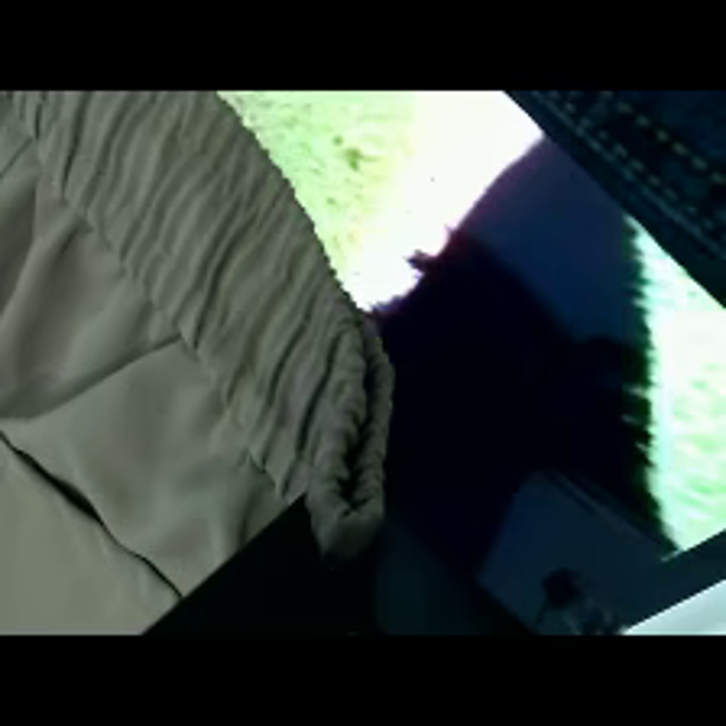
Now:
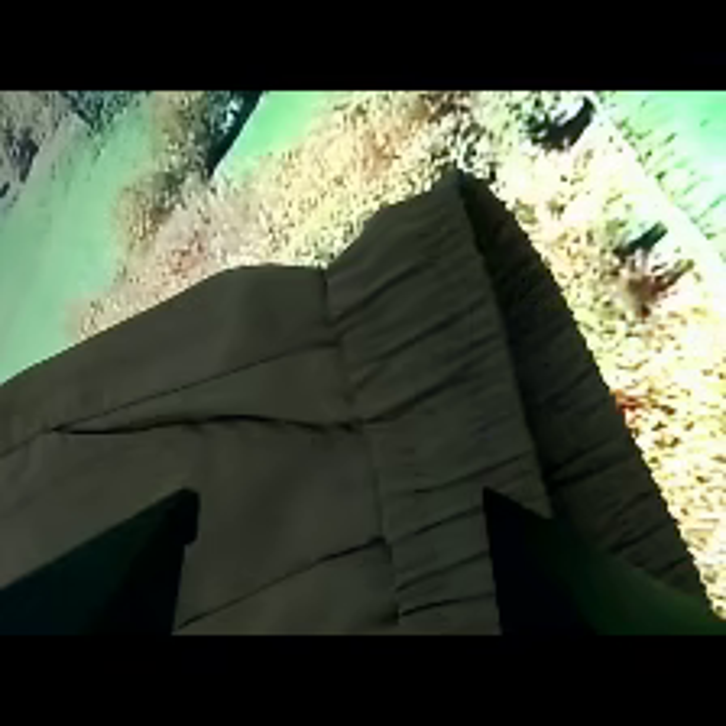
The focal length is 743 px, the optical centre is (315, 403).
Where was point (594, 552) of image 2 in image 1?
on the gripper
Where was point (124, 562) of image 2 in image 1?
on the gripper
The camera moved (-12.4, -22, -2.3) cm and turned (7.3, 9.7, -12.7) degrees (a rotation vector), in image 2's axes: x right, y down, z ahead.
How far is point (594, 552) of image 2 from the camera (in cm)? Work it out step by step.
Match in image 1: it moves with the camera, so can't triangulate
Depth by eye ≈ 15.5 cm
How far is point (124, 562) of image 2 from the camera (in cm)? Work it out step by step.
Match in image 1: it moves with the camera, so can't triangulate
Depth by eye ≈ 15.4 cm
